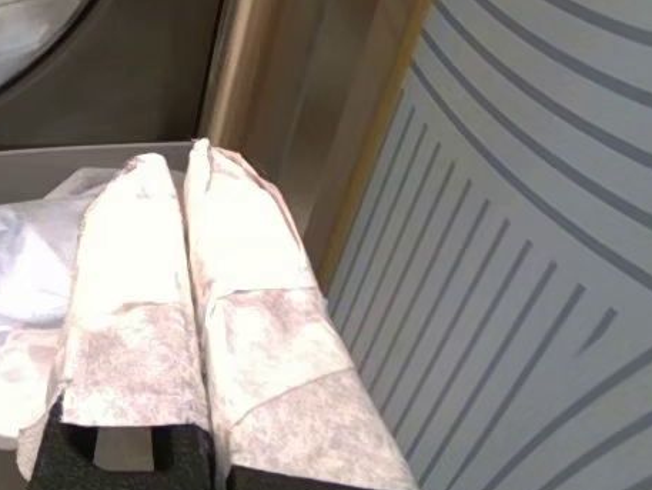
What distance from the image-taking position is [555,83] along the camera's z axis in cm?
24.7

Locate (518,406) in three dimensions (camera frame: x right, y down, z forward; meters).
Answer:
(0.048, 0.043, 0.265)

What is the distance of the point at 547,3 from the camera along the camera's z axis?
0.819 ft

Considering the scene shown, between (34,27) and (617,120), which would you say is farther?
(34,27)

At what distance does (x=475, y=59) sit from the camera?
0.916ft

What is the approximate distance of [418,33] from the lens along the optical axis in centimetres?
31.4

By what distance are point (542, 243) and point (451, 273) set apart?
48 mm

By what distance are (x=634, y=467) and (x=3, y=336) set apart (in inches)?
16.90

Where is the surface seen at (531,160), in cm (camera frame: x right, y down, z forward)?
(5.0, -2.2, 25.6)

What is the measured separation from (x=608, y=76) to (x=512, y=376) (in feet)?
0.275

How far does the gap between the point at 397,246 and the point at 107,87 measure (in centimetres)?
43.5

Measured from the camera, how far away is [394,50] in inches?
12.87

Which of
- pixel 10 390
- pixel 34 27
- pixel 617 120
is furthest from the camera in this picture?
pixel 34 27

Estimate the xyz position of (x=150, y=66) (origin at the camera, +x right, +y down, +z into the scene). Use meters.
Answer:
(-0.138, -0.139, 0.707)

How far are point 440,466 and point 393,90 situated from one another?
125mm

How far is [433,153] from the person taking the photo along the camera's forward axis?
1.007ft

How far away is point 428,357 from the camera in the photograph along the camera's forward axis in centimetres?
31.1

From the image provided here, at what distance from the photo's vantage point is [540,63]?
25.3 cm

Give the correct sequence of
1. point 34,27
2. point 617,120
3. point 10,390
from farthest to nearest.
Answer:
point 34,27 → point 10,390 → point 617,120

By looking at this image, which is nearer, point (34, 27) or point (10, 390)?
point (10, 390)

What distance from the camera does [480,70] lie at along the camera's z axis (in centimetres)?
27.8

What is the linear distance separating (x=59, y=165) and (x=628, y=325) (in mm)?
578
